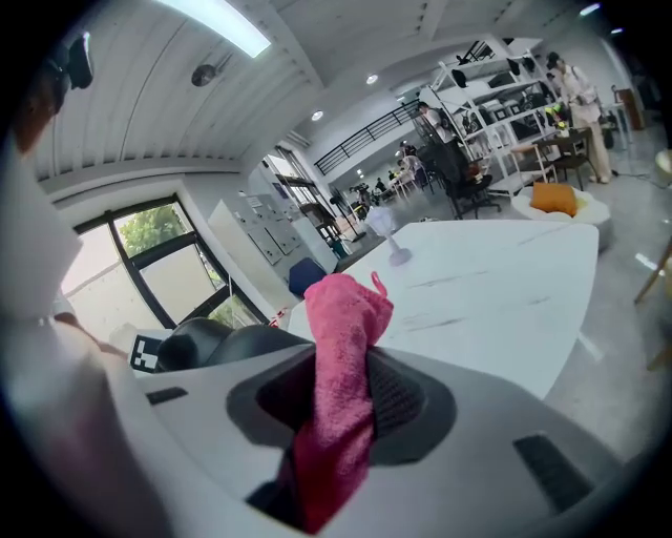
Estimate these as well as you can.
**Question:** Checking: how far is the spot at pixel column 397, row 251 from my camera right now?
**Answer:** In camera coordinates, the spot at pixel column 397, row 251 has a depth of 48.0 centimetres.

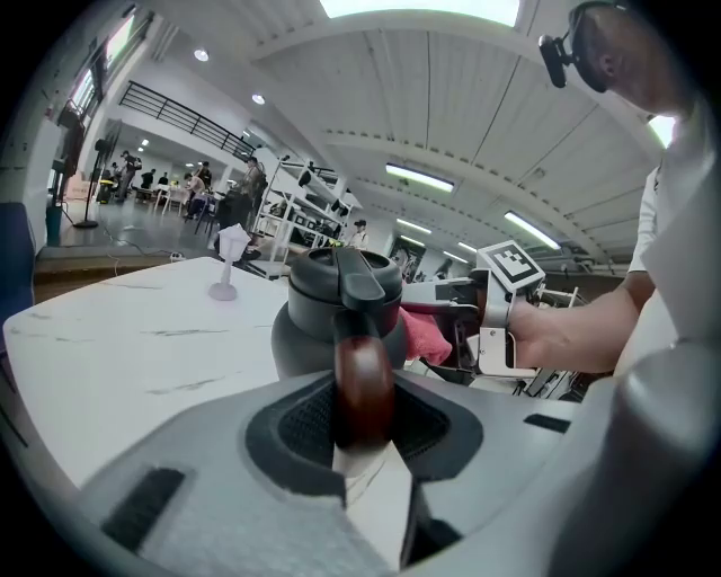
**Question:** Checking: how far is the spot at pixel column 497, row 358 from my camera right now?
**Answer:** In camera coordinates, the spot at pixel column 497, row 358 has a depth of 13.9 centimetres.

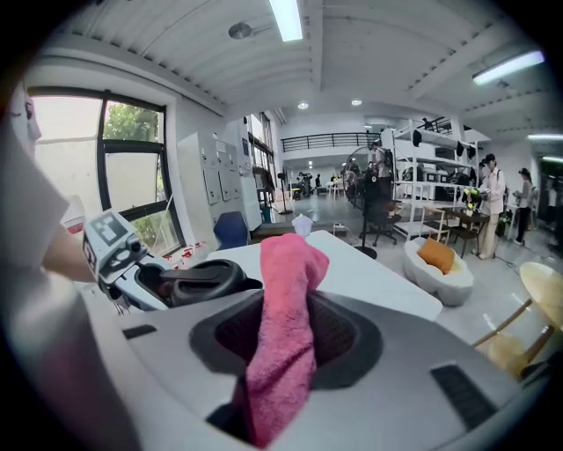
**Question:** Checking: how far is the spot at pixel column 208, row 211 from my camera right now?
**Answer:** In camera coordinates, the spot at pixel column 208, row 211 has a depth of 151.2 centimetres.

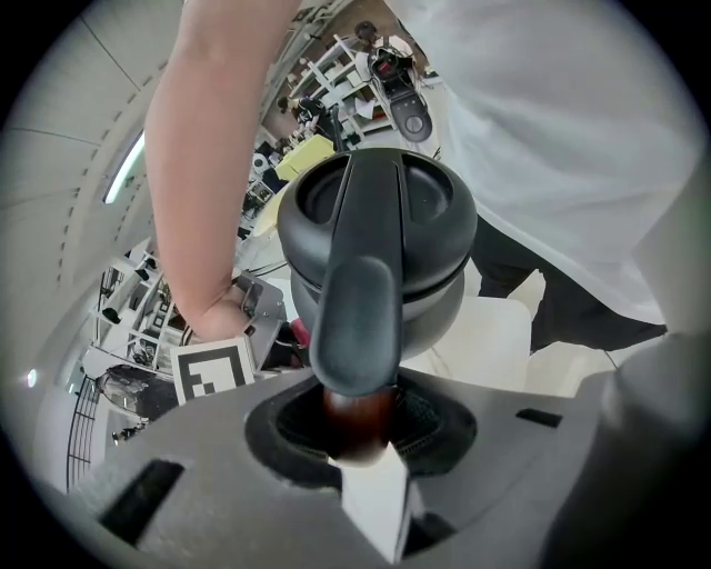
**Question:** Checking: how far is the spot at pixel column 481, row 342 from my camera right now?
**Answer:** In camera coordinates, the spot at pixel column 481, row 342 has a depth of 18.2 centimetres.

